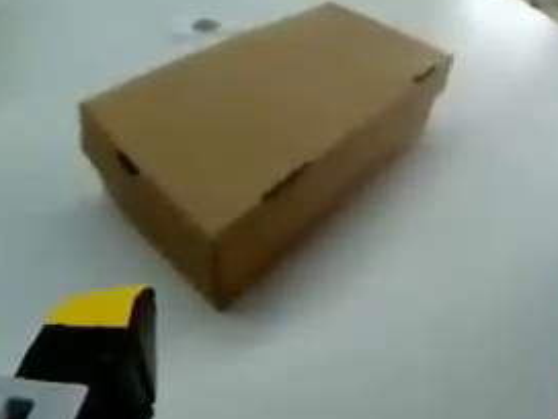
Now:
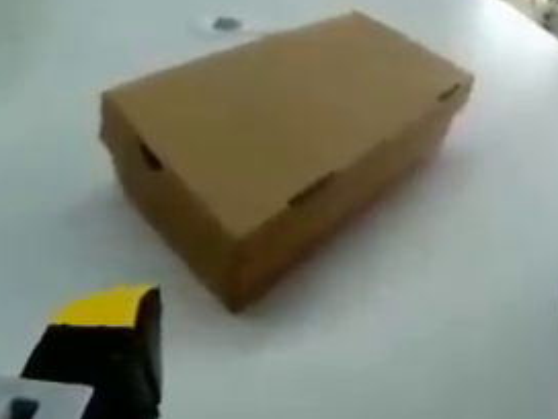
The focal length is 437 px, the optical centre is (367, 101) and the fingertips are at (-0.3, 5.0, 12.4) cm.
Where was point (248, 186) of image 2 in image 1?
[222, 184]
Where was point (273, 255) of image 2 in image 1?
[251, 252]
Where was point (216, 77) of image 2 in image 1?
[189, 78]
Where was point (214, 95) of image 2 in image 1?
[187, 96]
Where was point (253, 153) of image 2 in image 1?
[226, 150]
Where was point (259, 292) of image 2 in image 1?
[244, 288]
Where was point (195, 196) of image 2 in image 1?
[170, 198]
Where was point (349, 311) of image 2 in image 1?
[336, 303]
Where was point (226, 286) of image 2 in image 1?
[212, 284]
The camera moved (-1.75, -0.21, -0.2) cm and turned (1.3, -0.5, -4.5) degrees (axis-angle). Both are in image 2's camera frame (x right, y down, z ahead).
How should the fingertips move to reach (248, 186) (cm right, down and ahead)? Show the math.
In image 1: (222, 184)
Lens distortion: too large to triangulate
Depth by eye ~ 23.6 cm
Right of the camera ~ -6.7 cm
Down from the camera ~ 4.7 cm
Offset = (right, down, depth) - fingertips = (-6.7, 4.7, 23.6) - (-0.3, 5.0, 12.4) = (-6.4, -0.3, 11.2) cm
Would the fingertips close on that exact spot? no
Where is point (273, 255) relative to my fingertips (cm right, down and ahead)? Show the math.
In image 1: (251, 252)
Lens distortion: too large to triangulate
Depth by eye ~ 25.0 cm
Right of the camera ~ -5.7 cm
Down from the camera ~ 9.3 cm
Offset = (right, down, depth) - fingertips = (-5.7, 9.3, 25.0) - (-0.3, 5.0, 12.4) = (-5.4, 4.3, 12.6) cm
Would the fingertips close on that exact spot? no
